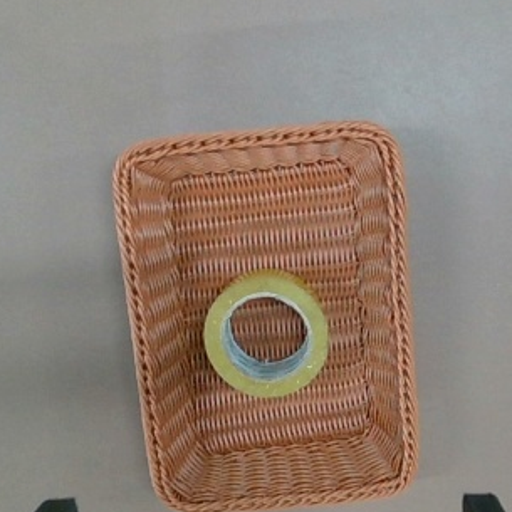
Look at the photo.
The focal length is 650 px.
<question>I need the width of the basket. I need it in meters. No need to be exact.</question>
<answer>About 0.24 m</answer>
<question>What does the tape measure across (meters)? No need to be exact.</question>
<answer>About 0.11 m</answer>
